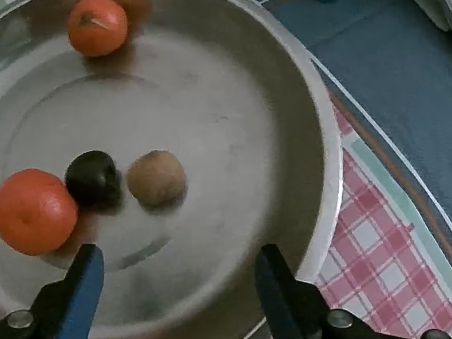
Would you mind estimating how wide the brown fruit seen at x=157, y=180 is?
[1] 2.8 cm [2] 4.7 cm
-> [1] 2.8 cm
Identify whichever of the metal tray and the brown fruit seen at x=157, y=180 lies farther from the camera.
[1] the brown fruit [2] the metal tray
-> [2] the metal tray
